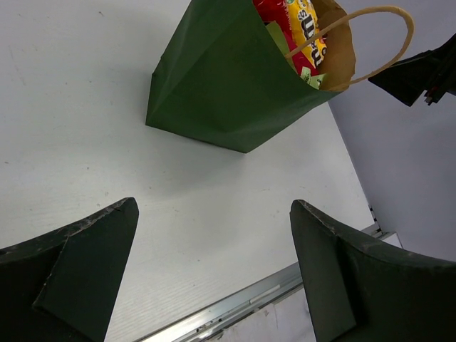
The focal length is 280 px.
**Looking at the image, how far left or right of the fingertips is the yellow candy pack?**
right by 10.0 centimeters

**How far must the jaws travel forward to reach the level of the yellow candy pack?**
29.5 centimeters

